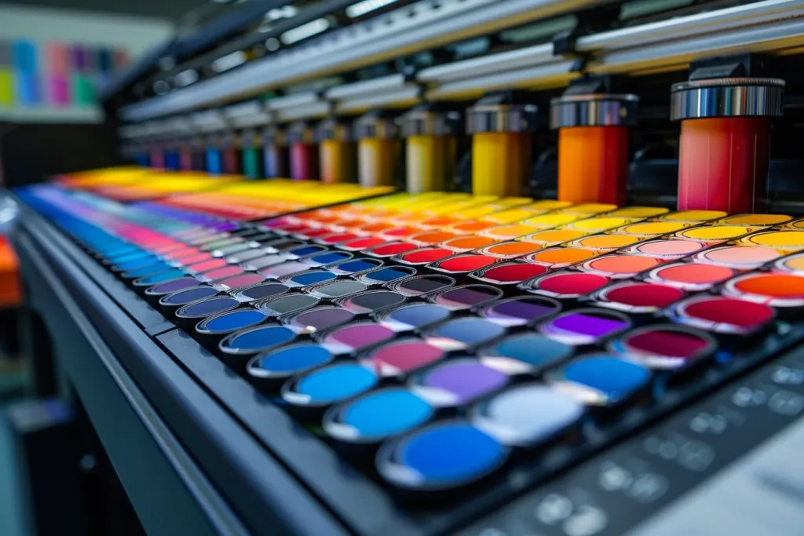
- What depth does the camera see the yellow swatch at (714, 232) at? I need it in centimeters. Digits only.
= 37.8
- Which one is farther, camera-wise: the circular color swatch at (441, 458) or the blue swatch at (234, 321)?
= blue swatch
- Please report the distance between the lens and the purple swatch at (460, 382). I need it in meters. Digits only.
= 0.274
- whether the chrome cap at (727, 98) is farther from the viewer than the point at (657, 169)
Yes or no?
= No
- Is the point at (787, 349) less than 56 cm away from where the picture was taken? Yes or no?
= Yes
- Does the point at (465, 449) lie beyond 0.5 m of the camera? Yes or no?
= No
